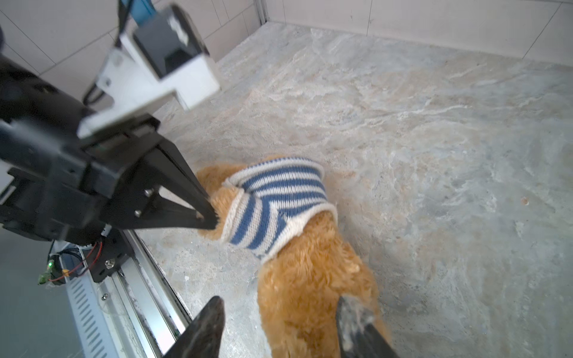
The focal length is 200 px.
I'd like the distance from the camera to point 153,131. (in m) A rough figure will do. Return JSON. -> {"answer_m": 0.18}
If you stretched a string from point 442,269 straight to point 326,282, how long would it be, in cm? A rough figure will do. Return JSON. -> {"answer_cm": 19}
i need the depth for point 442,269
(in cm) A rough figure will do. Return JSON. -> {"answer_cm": 25}
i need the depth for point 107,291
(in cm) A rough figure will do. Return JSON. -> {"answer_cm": 33}
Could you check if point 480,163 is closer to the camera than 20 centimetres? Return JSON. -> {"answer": false}
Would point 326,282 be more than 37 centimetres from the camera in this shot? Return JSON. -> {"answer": false}
